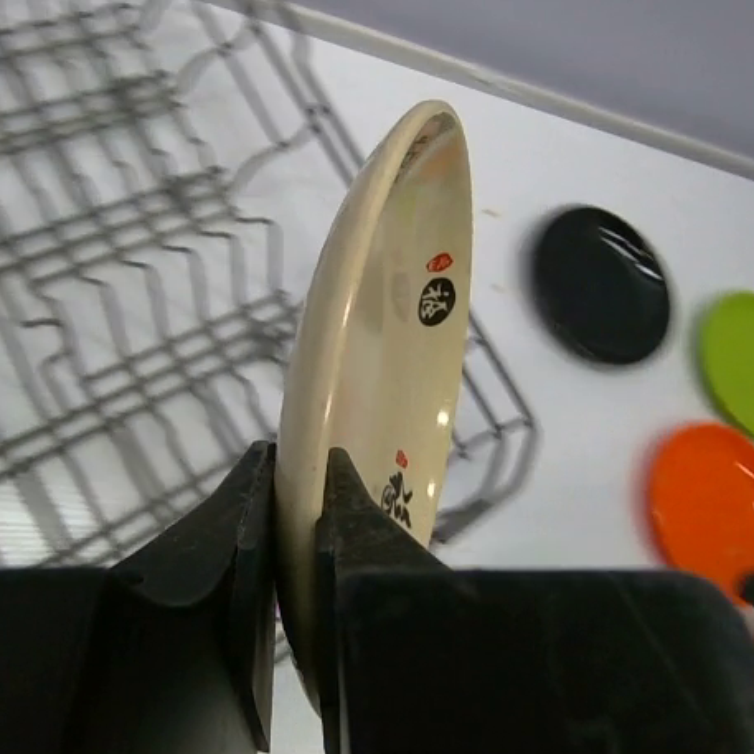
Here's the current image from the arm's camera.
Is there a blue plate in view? no
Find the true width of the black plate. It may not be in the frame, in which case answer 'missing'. 5.7 in, roughly.
